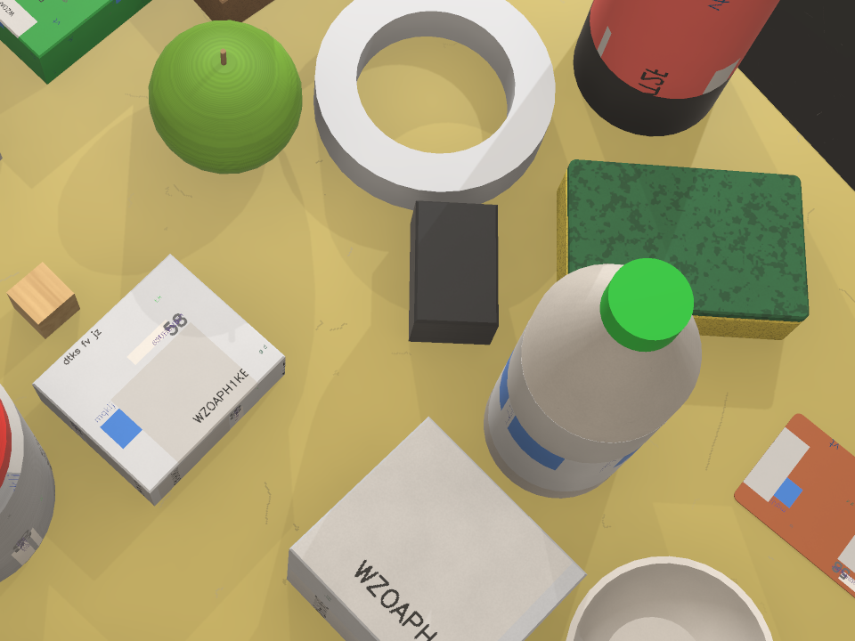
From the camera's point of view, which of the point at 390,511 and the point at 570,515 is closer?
the point at 390,511

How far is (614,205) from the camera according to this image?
2.140 feet

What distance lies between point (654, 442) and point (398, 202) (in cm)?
16.4

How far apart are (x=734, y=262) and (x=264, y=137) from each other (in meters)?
0.221

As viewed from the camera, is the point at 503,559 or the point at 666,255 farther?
the point at 666,255

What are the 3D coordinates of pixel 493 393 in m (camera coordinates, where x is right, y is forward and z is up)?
(0.029, 0.623, -0.032)

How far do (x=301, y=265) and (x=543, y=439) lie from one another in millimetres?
161

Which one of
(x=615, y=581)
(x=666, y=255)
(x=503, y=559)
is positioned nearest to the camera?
(x=503, y=559)

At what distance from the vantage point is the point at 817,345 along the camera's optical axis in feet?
2.220

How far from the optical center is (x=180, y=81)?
0.621m

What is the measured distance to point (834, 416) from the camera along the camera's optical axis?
0.666 m

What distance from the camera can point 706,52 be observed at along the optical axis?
626 millimetres

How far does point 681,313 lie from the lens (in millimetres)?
486

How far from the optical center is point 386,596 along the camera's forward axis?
0.539 metres

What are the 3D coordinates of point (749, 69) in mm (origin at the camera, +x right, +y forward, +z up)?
(299, 1317, 233)

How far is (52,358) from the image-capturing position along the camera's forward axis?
636 mm

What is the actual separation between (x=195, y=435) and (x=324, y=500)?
0.066m

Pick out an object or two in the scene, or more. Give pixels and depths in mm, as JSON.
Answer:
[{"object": "sponge", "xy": [696, 234], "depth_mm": 652}, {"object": "block", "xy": [44, 300], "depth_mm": 623}]
